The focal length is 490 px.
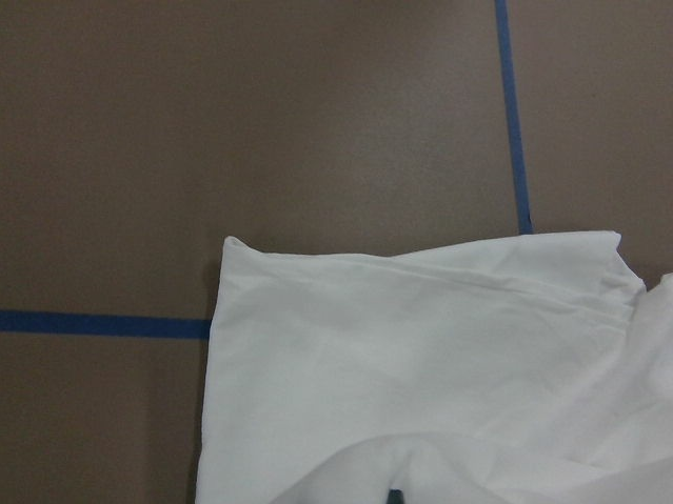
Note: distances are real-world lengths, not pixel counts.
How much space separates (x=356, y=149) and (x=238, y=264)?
0.108 m

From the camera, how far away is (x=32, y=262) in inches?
9.46

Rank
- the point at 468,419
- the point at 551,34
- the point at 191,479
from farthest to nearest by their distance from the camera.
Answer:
the point at 551,34 → the point at 468,419 → the point at 191,479

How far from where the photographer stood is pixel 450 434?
0.261 metres

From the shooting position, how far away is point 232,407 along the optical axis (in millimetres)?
239

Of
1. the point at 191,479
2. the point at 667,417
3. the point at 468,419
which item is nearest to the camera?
the point at 191,479

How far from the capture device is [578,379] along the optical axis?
29.1 cm

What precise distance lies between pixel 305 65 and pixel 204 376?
0.199 metres

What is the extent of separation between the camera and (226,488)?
0.748ft

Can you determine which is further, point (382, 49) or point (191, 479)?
point (382, 49)

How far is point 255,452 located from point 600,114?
0.338 m

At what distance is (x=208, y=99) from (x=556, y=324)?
248 mm

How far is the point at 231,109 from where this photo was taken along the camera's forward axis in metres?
0.291

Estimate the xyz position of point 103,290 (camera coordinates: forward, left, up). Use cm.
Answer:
(24.4, 11.6, -1.9)

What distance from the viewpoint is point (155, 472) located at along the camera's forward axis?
229 millimetres

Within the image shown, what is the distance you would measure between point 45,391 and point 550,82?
374 millimetres

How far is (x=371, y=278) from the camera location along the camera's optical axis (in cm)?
26.8

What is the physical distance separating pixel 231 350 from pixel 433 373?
110 mm

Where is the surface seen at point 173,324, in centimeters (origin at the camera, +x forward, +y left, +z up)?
(24.8, 8.3, -3.7)

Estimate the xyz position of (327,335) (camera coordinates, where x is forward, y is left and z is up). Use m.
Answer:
(0.258, 0.005, -0.044)

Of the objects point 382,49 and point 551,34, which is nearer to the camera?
point 382,49

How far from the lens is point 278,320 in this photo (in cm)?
25.4
